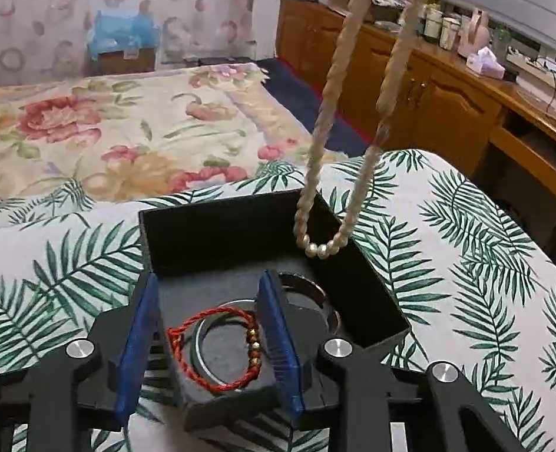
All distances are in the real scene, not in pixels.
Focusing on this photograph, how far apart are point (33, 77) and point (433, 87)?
77.33 inches

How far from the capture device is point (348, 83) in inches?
66.68

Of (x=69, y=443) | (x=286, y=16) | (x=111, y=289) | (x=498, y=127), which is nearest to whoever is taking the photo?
(x=69, y=443)

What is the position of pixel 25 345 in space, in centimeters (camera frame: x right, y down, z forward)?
(-15.6, 8.3, 18.2)

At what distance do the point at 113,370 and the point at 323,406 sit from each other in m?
0.046

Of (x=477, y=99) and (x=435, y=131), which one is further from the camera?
(x=435, y=131)

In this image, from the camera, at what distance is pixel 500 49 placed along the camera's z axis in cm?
126.9

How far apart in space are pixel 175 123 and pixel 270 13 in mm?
1460

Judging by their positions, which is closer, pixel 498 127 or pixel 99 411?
pixel 99 411

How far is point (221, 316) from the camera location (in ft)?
0.770

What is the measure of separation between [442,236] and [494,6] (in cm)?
167.9

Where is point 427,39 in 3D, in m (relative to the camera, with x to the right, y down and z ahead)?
(0.782, -0.877, 1.513)

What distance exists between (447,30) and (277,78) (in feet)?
2.961

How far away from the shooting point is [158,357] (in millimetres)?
206

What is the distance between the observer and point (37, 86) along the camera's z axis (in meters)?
1.001

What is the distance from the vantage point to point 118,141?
2.800 ft

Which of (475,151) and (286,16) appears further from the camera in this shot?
(286,16)

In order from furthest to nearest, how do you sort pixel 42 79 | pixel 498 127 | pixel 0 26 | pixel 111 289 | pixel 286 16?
pixel 286 16
pixel 42 79
pixel 0 26
pixel 498 127
pixel 111 289

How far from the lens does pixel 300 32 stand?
6.266ft

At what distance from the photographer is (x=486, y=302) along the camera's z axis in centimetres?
29.0

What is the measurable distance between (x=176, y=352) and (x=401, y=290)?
0.600 feet

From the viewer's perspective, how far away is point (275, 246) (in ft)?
0.910

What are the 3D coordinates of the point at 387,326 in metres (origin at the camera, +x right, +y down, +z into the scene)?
(0.067, 0.060, 0.206)
